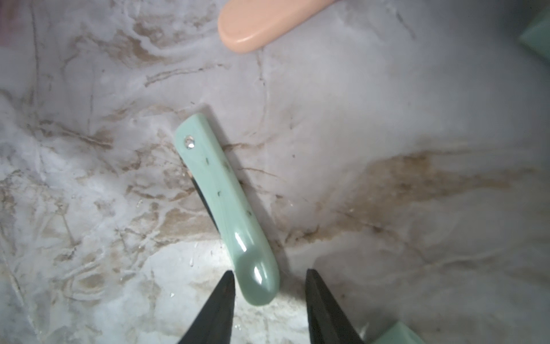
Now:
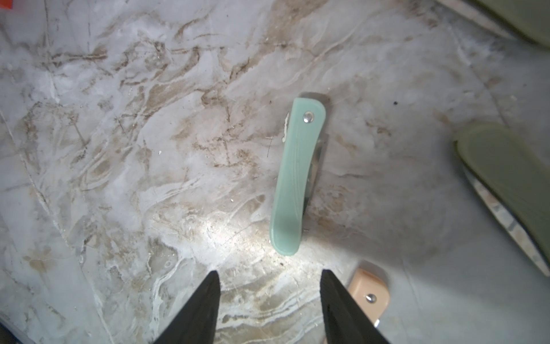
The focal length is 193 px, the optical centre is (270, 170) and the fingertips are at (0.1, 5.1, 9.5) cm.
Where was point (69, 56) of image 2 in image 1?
[62, 129]
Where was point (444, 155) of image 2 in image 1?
out of view
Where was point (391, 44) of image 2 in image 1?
out of view
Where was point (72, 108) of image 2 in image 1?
[61, 194]
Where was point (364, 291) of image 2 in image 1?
out of view
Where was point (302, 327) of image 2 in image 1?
out of view
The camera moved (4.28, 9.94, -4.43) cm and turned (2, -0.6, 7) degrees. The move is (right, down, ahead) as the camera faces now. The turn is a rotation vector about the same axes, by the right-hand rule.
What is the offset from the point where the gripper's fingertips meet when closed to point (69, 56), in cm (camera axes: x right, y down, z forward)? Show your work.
Same point in image 1: (62, 129)
Lens distortion: small
Without the rotation = (62, 129) rotated by (-2, 0.6, -7) degrees = (64, 161)
Disparity in y = 161 − 56 = 105 px
Pixels from centre = 161 − 170 = -9 px
Depth = (focal length × move down − pixels from centre × move ahead) ÷ disparity = (193 × 9.94 − (-9) × (-4.43)) ÷ 105 = (1918.42 − 39.87) ÷ 105 = 1878.55 ÷ 105 = 17.9 cm
Right of the camera ≈ -18.7 cm
Down from the camera ≈ -9.9 cm
Offset = (right, down, depth) − fingertips = (-18.7, -9.9, 17.9) − (0.1, 5.1, 9.5) = (-18.8, -15.0, 8.4) cm
Between the fingers? no
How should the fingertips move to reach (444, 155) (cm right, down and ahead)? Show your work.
Same point in image 1: out of view, so can't triangulate
Estimated depth ≈ 10.8 cm
Right of the camera = (x − centre x) × depth ÷ focal length = (444 − 270) × 10.8 ÷ 193 = 9.7 cm
Down from the camera = (y − centre y) × depth ÷ focal length = (155 − 170) × 10.8 ÷ 193 = -0.8 cm
Offset = (right, down, depth) − fingertips = (9.7, -0.8, 10.8) − (0.1, 5.1, 9.5) = (9.6, -5.9, 1.3) cm
Between the fingers? no
